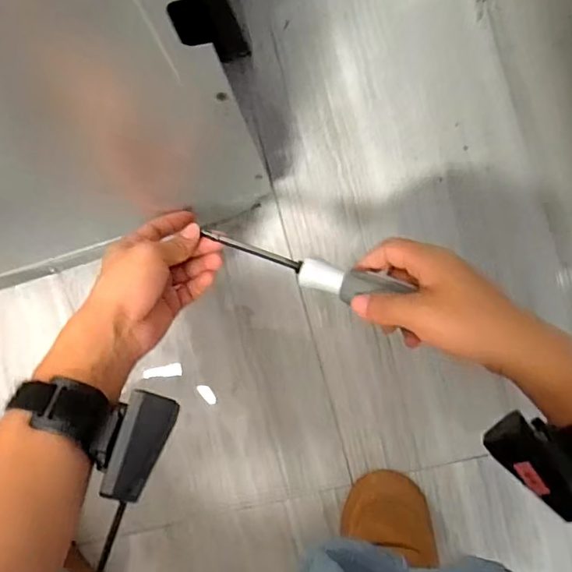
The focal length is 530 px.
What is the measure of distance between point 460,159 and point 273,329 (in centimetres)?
24.8

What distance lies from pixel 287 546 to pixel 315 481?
0.077 metres

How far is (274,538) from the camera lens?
56.7 cm

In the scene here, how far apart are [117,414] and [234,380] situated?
214mm

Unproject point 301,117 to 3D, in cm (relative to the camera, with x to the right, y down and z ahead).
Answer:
(1.6, -16.5, 52.0)

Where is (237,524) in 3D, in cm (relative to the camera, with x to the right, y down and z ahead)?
(-5.2, 25.3, 56.5)

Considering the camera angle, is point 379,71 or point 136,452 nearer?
point 136,452

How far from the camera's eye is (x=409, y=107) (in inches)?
20.10

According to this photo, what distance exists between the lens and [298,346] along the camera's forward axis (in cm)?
54.6

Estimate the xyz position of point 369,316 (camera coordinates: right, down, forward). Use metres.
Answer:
(0.057, 0.020, 0.363)

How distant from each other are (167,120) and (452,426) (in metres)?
0.401

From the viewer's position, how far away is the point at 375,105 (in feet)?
1.681

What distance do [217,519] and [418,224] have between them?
37.1 centimetres

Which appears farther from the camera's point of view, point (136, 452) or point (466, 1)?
point (466, 1)

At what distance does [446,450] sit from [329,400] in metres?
0.128

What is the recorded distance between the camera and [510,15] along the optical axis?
1.628 feet

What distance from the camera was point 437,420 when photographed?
539 millimetres

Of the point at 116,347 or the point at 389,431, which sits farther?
the point at 389,431

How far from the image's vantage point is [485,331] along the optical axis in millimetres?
327

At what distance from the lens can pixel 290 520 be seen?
569 millimetres

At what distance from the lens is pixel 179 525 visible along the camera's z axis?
0.570 m
